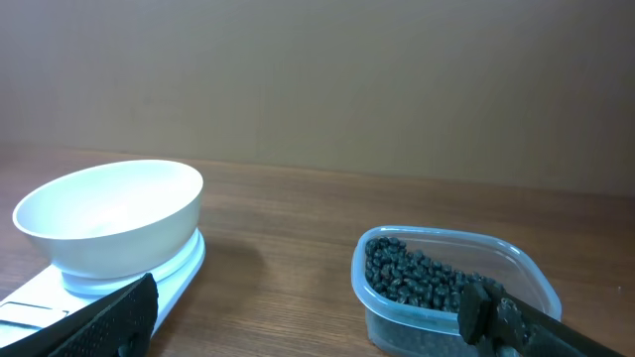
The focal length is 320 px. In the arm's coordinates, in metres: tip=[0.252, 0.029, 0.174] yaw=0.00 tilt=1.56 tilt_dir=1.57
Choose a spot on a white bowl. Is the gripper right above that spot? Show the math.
White bowl: pixel (109, 218)
Going straight down, the gripper lands: below the image
Error right in the image ~ -0.243 m
Error up in the image ~ 0.251 m
Image right, in the arm's axes = (cos(yaw), sin(yaw)) = (cos(0.00), sin(0.00)) = (1.000, 0.000)
Image up, in the arm's axes = (-sin(yaw), cos(yaw)) = (0.000, 1.000)
Move = error right * image right + error up * image up = -0.243 * (1.000, 0.000) + 0.251 * (0.000, 1.000) = (-0.243, 0.251) m
Goal = tip + move = (0.252, 0.029) + (-0.243, 0.251) = (0.009, 0.280) m
Length of the move = sqrt((-0.243)**2 + 0.251**2) = 0.349 m
Lined up (within 0.02 m)? 0.349 >= 0.02, so no
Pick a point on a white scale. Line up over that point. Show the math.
White scale: pixel (56, 293)
Going straight down, the gripper lands: below the image
Error right in the image ~ -0.245 m
Error up in the image ~ 0.156 m
Image right, in the arm's axes = (cos(yaw), sin(yaw)) = (cos(0.00), sin(0.00)) = (1.000, 0.000)
Image up, in the arm's axes = (-sin(yaw), cos(yaw)) = (0.000, 1.000)
Move = error right * image right + error up * image up = -0.245 * (1.000, 0.000) + 0.156 * (0.000, 1.000) = (-0.245, 0.156) m
Goal = tip + move = (0.252, 0.029) + (-0.245, 0.156) = (0.007, 0.185) m
Length of the move = sqrt((-0.245)**2 + 0.156**2) = 0.290 m
Lined up already (within 0.02 m)? 0.290 >= 0.02, so no
